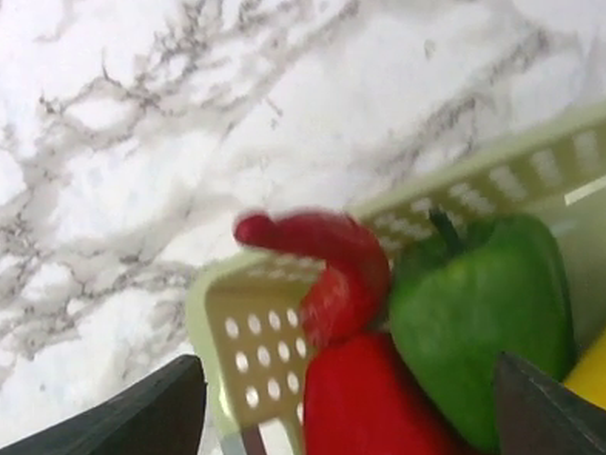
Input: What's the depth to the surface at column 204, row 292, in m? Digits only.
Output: 0.24
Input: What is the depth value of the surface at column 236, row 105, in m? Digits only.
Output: 0.34
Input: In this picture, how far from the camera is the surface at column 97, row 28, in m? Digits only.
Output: 0.39
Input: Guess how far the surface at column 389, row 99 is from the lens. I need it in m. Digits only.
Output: 0.30
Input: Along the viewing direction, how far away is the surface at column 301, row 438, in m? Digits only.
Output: 0.26
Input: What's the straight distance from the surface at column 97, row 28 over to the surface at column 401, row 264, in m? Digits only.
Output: 0.26
